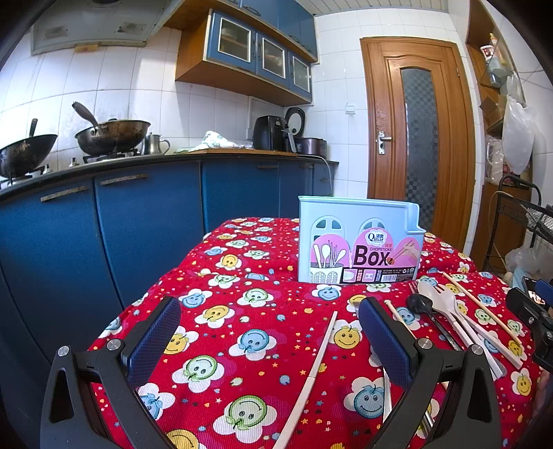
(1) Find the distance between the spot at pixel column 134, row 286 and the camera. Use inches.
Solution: 22.8 in
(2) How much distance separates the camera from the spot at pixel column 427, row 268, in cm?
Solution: 31.0 cm
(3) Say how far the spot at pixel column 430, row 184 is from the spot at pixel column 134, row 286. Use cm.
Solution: 179.4 cm
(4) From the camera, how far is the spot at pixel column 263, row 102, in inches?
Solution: 59.4 in
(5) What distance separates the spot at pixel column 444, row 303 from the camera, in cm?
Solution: 18.0 cm
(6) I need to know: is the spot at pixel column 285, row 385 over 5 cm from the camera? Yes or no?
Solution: yes
